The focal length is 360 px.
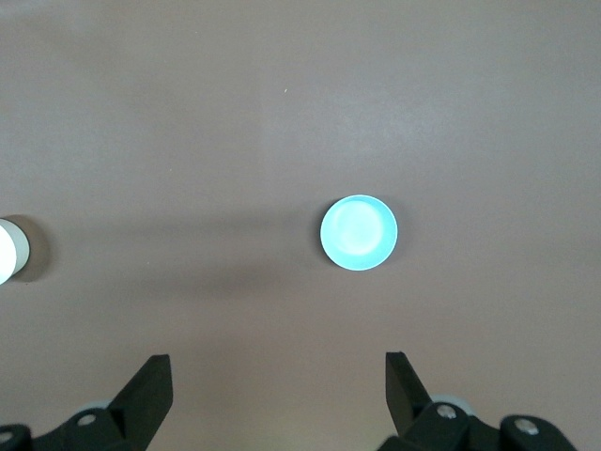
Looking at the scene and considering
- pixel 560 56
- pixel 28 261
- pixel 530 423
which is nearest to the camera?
pixel 530 423

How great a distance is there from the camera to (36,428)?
0.683 meters

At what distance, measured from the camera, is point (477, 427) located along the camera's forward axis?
0.339 ft

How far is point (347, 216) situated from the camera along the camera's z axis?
0.601m

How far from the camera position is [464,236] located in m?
0.611

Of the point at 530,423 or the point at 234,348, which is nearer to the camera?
the point at 530,423

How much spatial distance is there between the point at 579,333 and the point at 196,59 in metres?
0.801

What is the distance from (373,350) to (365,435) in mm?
171

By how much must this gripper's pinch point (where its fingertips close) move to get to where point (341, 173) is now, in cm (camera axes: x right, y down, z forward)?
(7.4, -14.8, 43.6)

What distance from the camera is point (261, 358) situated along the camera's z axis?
0.655 meters

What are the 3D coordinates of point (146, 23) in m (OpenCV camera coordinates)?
(-0.248, -0.322, 0.568)

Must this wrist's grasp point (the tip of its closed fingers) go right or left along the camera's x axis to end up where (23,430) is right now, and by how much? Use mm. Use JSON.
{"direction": "left", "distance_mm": 66}

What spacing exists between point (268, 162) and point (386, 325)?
35.0 centimetres

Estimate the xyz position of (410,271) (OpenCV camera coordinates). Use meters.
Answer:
(0.185, 0.076, 0.624)

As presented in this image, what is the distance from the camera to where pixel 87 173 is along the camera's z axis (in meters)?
0.608

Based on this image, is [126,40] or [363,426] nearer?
[126,40]

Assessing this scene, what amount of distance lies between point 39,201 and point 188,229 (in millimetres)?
259

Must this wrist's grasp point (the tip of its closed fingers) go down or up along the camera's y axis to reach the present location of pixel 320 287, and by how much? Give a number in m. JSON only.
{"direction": "down", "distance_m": 0.046}

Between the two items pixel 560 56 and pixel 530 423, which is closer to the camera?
pixel 530 423

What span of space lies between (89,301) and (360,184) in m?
0.517

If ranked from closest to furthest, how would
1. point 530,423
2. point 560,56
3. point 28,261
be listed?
1. point 530,423
2. point 560,56
3. point 28,261

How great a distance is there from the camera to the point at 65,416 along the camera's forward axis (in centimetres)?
67.9

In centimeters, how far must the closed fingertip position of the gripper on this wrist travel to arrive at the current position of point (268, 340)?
50.9

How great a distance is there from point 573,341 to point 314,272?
47.6 cm

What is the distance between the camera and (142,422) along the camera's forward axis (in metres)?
0.123

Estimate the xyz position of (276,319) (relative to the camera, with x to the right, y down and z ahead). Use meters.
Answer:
(-0.047, 0.164, 0.643)

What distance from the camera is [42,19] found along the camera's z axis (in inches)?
22.51
